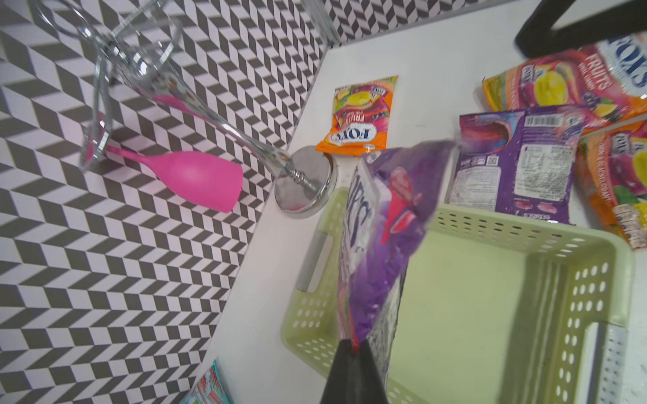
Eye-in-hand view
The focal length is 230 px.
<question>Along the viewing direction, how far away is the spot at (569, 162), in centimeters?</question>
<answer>26.6 centimeters.</answer>
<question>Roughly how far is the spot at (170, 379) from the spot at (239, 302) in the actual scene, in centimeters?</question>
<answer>Close to 18.4 centimeters.</answer>
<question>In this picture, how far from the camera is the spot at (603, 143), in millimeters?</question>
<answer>It's about 256 millimeters away.</answer>
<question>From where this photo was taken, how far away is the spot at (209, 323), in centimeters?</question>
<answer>About 49.1 centimeters from the camera.</answer>
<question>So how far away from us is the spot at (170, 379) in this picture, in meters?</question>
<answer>0.445 meters.</answer>
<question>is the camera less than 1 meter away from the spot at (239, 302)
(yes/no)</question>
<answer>yes</answer>
